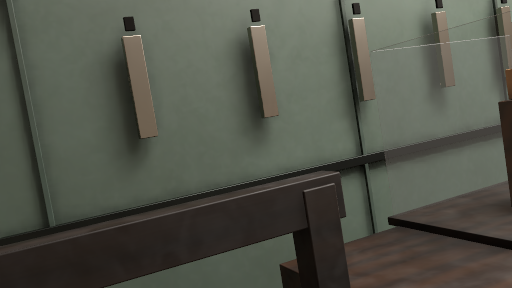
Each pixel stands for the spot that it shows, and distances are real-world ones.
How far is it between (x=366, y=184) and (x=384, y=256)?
63.2cm

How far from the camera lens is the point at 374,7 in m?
1.342

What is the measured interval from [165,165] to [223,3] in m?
0.413

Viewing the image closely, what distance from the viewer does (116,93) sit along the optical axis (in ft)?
3.415

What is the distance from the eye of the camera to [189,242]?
1.436 feet

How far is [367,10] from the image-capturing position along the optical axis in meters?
1.332

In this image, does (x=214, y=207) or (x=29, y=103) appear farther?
(x=29, y=103)

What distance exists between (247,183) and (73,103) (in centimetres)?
43.2

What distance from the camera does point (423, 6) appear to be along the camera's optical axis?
4.659 feet

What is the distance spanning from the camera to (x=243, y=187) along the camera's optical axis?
3.758 feet

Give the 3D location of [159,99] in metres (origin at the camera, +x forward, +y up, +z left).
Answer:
(1.081, 0.101, 0.219)

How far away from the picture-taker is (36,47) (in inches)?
38.36

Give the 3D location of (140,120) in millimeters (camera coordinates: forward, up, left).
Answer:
(1018, 50, 246)

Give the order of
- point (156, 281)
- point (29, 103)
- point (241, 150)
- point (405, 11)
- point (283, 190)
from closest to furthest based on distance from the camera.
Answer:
point (283, 190) < point (29, 103) < point (156, 281) < point (241, 150) < point (405, 11)

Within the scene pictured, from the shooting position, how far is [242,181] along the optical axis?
1166 mm

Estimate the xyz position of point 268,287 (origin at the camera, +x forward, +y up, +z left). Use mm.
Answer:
(1193, -359, -31)

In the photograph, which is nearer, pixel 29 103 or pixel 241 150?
pixel 29 103

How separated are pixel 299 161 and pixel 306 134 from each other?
73 millimetres

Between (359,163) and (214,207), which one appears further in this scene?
(359,163)

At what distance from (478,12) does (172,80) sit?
103.2cm

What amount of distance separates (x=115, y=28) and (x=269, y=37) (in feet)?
1.236

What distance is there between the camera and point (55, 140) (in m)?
0.988

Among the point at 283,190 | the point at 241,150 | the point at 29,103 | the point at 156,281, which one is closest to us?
the point at 283,190
